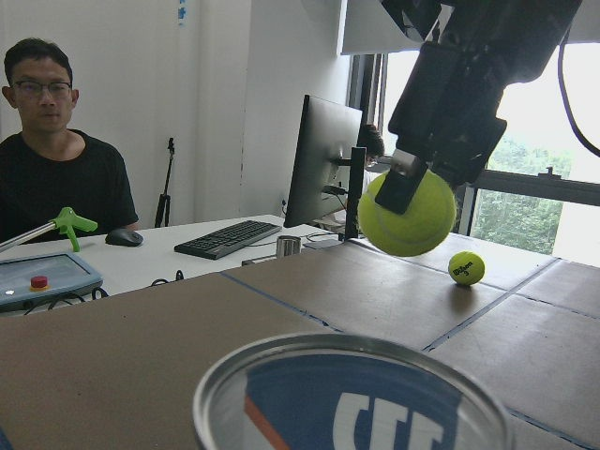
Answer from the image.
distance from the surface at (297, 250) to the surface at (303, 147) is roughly 9.6 in
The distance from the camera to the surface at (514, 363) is 22.6 in.
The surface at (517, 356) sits 23.3 in from the camera.
